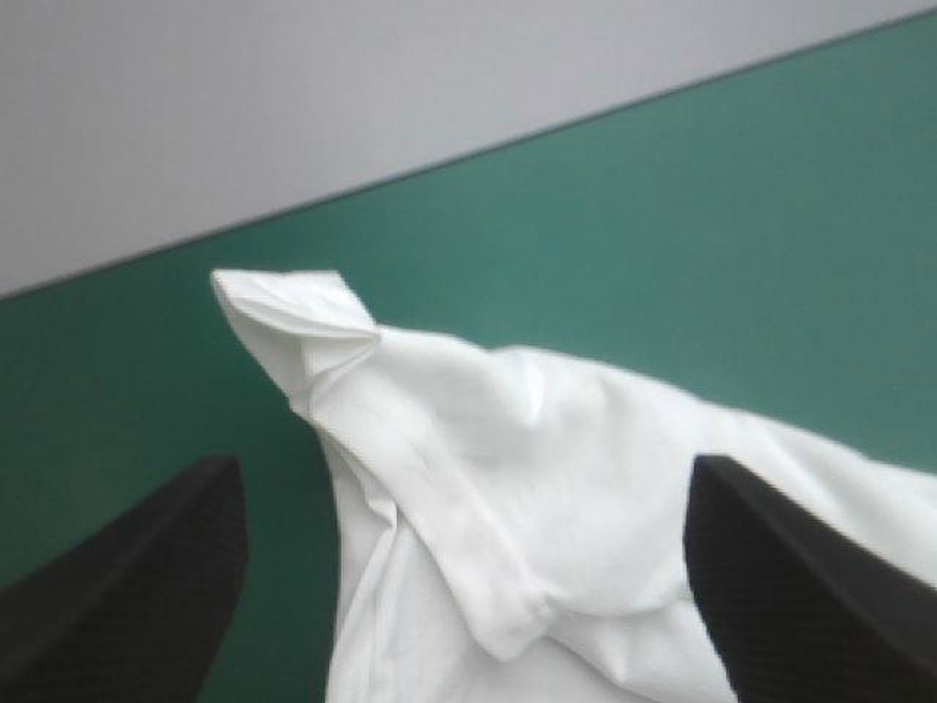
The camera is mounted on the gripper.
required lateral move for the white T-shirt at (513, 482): Right.
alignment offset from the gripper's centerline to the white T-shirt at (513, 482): Right by 1.6 cm / down by 6.4 cm.
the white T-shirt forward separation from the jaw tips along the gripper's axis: 10.2 cm.
